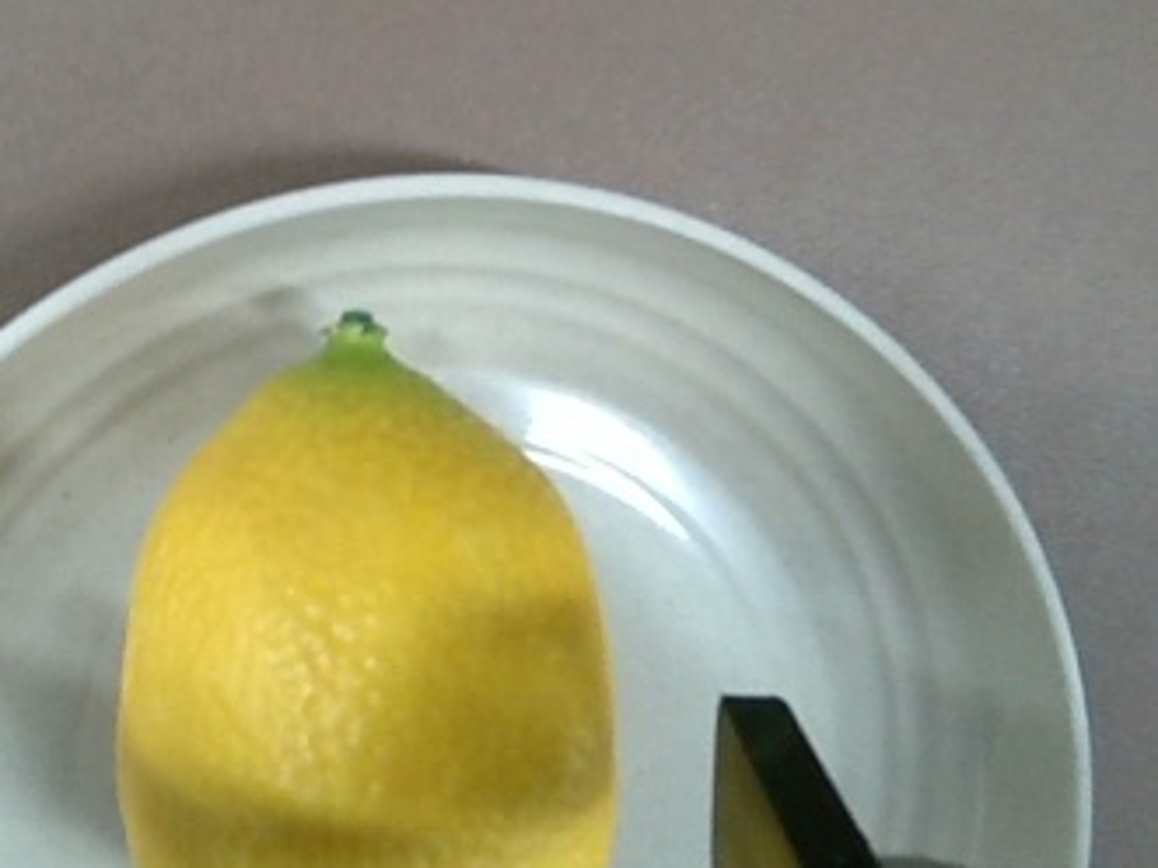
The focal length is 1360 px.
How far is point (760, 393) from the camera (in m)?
0.203
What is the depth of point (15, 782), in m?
0.198
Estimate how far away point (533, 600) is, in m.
0.158
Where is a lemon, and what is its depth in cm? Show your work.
Pixel: (365, 670)
Edges: (120, 691), (610, 691)
Size in pixels = 610 - 120 = 490 px
Actual size: about 5.8 cm
Distance from the camera = focal length * actual size / size in pixels = 1360 * 5.8 / 490 = 16.1 cm
